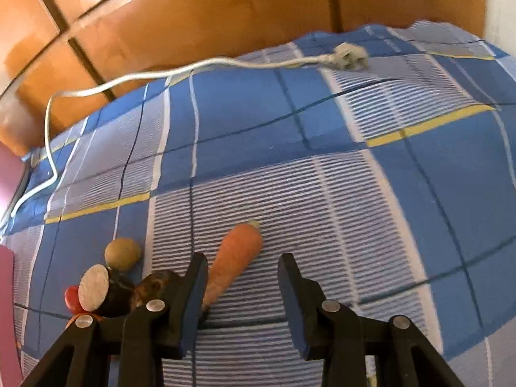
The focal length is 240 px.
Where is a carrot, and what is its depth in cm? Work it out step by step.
Location: (242, 244)
Edge pixels: (217, 254), (239, 274)
Apparent size = √((239 − 217)² + (274 − 254)²) = 30 px
Real size ≈ 1.8 cm
Depth = focal length × real size ÷ apparent size = 240 × 1.8 ÷ 30 = 14.4 cm
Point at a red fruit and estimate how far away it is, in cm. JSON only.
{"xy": [72, 302], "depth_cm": 13.6}
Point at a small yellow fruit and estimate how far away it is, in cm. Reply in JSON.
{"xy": [123, 253], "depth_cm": 15.4}
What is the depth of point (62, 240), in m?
0.203
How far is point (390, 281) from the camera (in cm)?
11.2
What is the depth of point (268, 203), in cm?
16.5
